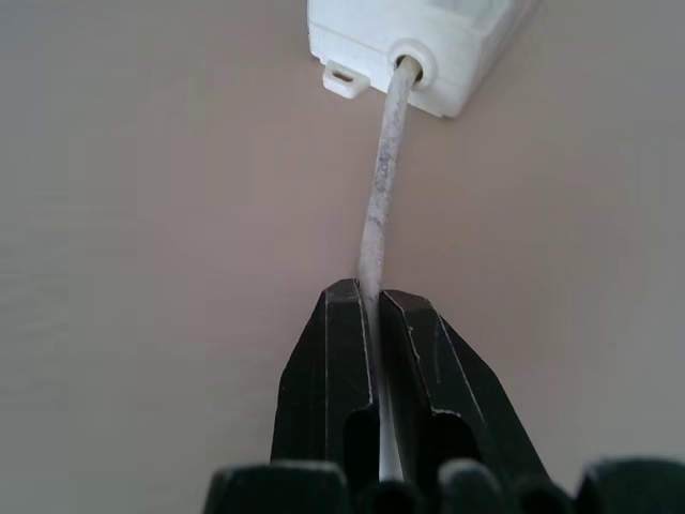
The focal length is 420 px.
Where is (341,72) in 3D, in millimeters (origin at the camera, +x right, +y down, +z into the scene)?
(2, -70, 160)

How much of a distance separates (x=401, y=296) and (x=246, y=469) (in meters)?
0.05

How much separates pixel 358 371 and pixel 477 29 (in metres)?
0.11

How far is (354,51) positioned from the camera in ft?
0.49

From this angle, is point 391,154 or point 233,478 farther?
point 391,154

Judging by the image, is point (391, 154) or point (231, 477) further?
point (391, 154)

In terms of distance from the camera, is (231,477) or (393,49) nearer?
(231,477)

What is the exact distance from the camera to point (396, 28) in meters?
0.13

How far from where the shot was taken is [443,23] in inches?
4.92

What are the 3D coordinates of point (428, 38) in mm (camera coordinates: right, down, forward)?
(29, -68, 131)

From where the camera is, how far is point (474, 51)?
0.13 meters

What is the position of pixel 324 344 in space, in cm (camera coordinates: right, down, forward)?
(-0.2, 1.4, 6.9)

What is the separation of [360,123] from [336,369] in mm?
112

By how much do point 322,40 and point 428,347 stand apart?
5.06 inches

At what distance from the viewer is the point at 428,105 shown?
15.4cm

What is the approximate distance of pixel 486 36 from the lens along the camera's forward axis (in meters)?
0.12

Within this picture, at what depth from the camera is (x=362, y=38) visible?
0.470 ft

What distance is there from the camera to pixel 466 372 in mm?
66

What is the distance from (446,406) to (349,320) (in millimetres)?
22

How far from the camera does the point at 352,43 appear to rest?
5.83 inches

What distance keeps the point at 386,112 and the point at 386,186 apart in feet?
0.08
